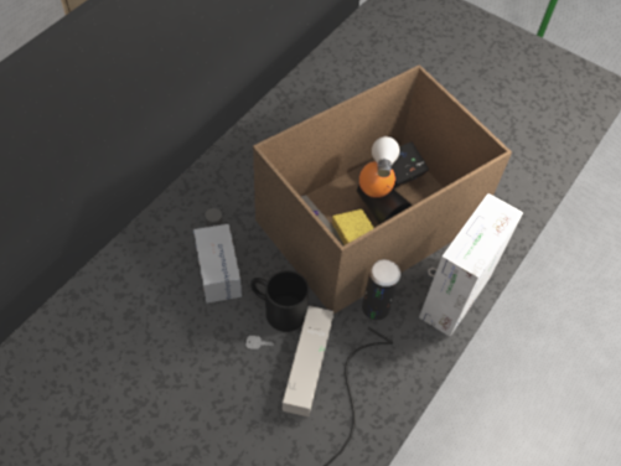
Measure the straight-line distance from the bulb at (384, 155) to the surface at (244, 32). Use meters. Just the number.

0.53

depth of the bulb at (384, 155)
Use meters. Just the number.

1.33

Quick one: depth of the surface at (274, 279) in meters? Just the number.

1.28

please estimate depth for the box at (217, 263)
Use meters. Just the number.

1.30

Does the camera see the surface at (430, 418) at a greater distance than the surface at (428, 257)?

yes

